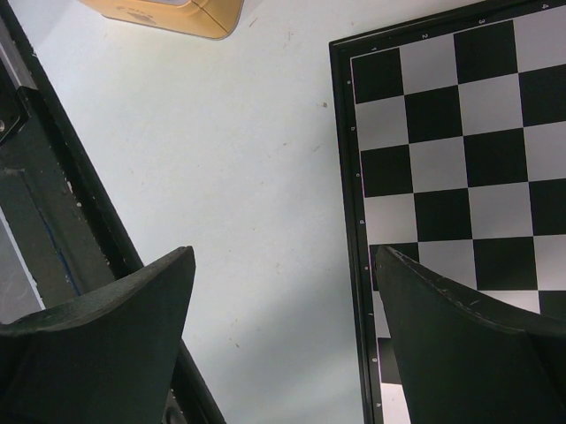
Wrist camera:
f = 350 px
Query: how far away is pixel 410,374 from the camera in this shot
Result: From the lens, pixel 410,374 is about 10.8 cm away.
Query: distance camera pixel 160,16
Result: From the look of it, pixel 160,16 is 29.9 cm from the camera.
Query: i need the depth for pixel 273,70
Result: The camera sees pixel 273,70 at a depth of 30.4 cm.
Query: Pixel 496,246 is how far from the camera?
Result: The distance between the lens and pixel 496,246 is 22.9 cm.
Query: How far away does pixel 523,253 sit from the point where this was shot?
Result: Pixel 523,253 appears at a camera distance of 22.3 cm.
